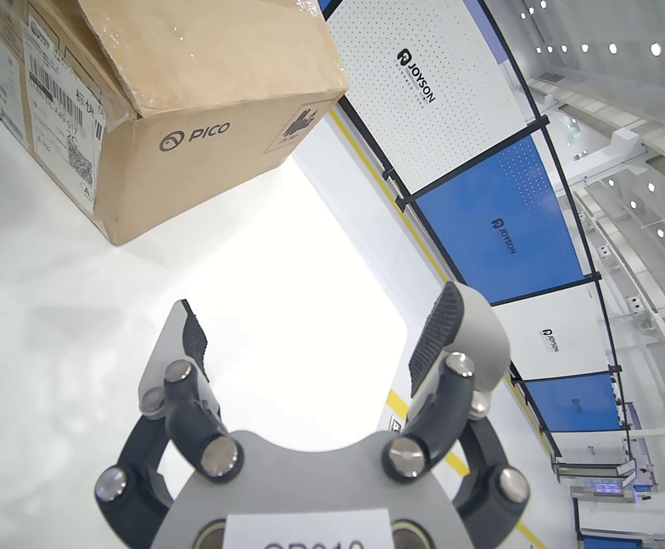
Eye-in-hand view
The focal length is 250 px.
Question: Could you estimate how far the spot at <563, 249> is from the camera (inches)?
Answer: About 80.1 in.

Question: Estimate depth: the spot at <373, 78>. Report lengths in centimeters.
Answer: About 183.5 cm.

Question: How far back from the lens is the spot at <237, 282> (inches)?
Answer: About 12.3 in.

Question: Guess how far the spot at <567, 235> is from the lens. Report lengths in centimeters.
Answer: About 195.3 cm.

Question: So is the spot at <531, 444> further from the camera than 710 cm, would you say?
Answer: No.

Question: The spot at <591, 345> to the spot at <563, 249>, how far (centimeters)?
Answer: About 127.0 cm.

